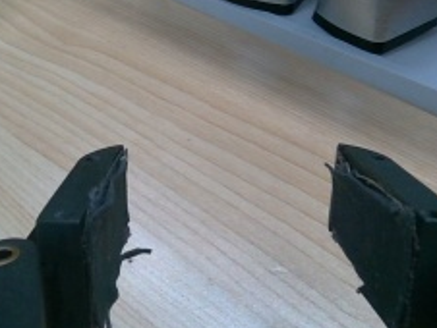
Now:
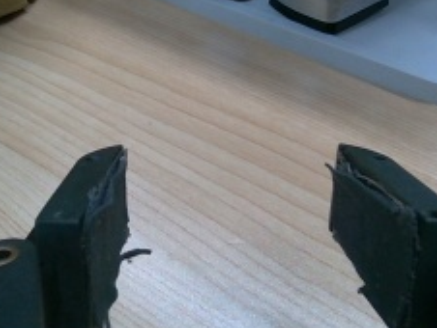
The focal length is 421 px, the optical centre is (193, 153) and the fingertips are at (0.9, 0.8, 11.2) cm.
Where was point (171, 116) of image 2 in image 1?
[210, 133]
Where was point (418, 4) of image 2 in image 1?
out of view
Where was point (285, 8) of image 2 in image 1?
[329, 25]
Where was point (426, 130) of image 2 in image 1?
out of view
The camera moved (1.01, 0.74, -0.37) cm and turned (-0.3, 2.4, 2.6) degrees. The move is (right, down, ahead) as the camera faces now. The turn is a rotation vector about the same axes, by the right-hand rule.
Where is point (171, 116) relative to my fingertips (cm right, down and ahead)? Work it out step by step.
Match in image 1: (210, 133)
Lens distortion: small
With the camera's turn undone = (210, 133) rotated by (0.3, -2.4, -2.6) degrees = (191, 130)
Parallax in x = 191 - 171 = 20 px
Pixels from centre = 191 - 193 = -2 px
Depth = (focal length * move right - pixels from centre * move ahead) / parallax = (421 * 1.01 - (-2) * (-0.37)) / 20 = (425.21 - 0.74) / 20 = 424.47 / 20 = 21.2 cm
Right of the camera = (x - centre x) * depth / focal length = (171 - 193) * 21.2 / 421 = -1.1 cm
Down from the camera = (y - centre y) * depth / focal length = (116 - 153) * 21.2 / 421 = -1.9 cm
Offset = (right, down, depth) - fingertips = (-1.1, -1.9, 21.2) - (0.9, 0.8, 11.2) = (-2.0, -2.7, 10.0) cm
If I closed now, would that point be between the fingertips? no
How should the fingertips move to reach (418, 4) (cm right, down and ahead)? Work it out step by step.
Match in image 1: out of view, so can't triangulate
Depth by eye ~ 24.1 cm
Right of the camera = (x - centre x) * depth / focal length = (418 - 193) * 24.1 / 421 = 12.9 cm
Down from the camera = (y - centre y) * depth / focal length = (4 - 153) * 24.1 / 421 = -8.5 cm
Offset = (right, down, depth) - fingertips = (12.9, -8.5, 24.1) - (0.9, 0.8, 11.2) = (12.0, -9.3, 12.9) cm
If I closed now, would that point be between the fingertips? no
